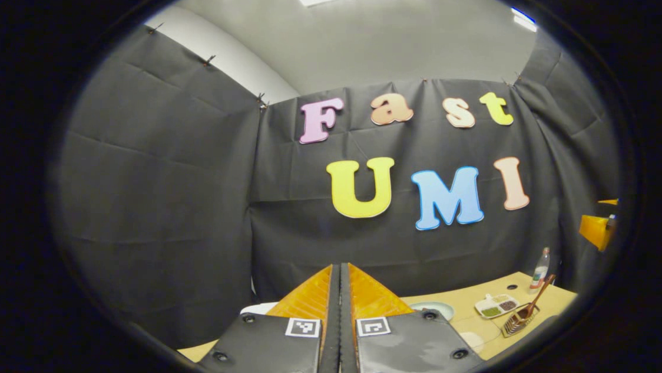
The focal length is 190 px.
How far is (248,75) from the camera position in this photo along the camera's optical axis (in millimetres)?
1869

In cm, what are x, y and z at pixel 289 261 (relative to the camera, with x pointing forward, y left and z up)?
(97.3, 23.7, -47.9)

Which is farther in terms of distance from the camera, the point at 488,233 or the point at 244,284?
the point at 244,284

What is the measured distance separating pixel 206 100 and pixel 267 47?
194.2 cm

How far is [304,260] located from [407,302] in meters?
0.587

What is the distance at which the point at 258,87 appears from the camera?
6.752ft

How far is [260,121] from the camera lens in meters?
1.352

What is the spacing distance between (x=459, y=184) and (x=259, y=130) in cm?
139.3

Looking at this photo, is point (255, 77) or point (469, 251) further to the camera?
point (255, 77)

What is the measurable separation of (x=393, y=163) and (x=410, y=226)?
36.3 cm

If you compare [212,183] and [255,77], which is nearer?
[212,183]

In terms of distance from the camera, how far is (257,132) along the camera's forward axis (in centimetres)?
131.8

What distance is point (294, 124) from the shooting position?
4.005 ft

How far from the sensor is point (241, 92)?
3.724 feet

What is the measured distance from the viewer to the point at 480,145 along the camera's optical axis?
720 millimetres

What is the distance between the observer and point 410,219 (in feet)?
2.672

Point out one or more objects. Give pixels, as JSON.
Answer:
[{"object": "bottle", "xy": [539, 269]}, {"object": "bench", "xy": [489, 333]}]

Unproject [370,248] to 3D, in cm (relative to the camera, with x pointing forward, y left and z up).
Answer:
(85.3, -19.0, -33.9)
